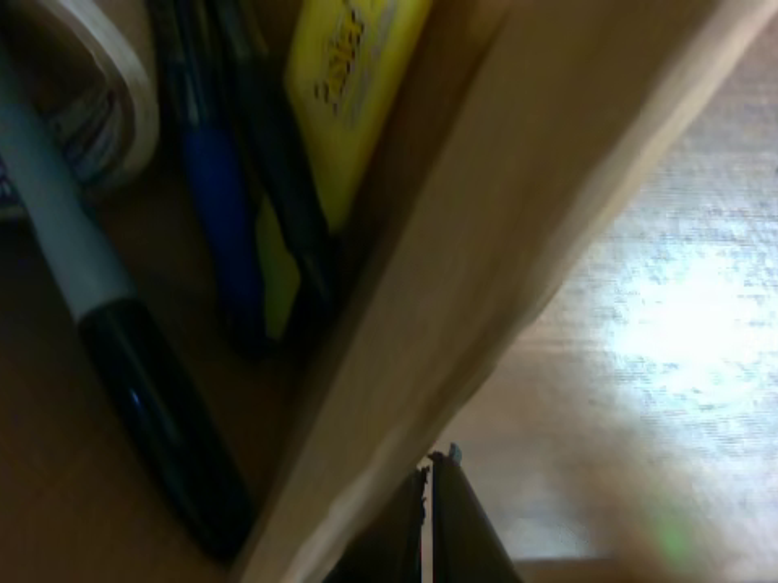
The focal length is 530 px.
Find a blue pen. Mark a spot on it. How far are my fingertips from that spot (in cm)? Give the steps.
Where the fingertips would meet: at (426, 483), depth ≈ 9.5 cm
Blue pen: at (226, 209), depth ≈ 12.8 cm
Ahead = object depth - fingertip depth = 12.8 - 9.5 = 3.3 cm
Right of the fingertips ≈ -4.9 cm
Down from the fingertips ≈ -5.4 cm
Distance = √(ahead² + right² + down²) = √(3.3² + (-4.9)² + (-5.4)²) = 8.0 cm
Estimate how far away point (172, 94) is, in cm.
11.9
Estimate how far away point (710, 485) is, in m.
0.20
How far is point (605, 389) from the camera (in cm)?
17.5
